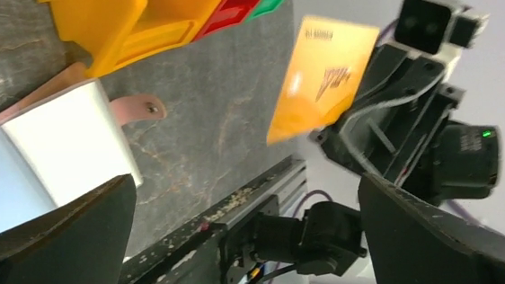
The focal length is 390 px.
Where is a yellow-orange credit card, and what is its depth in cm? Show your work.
Pixel: (336, 42)
Edge pixels: (309, 130), (342, 22)
Apparent size = √((342 − 309)² + (130 − 22)²) = 113 px
Physical size ≈ 5.3 cm
Distance = focal length × physical size / apparent size = 390 × 5.3 / 113 = 18.3 cm
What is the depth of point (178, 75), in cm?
38.5
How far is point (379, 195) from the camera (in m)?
0.128
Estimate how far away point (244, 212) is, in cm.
53.5
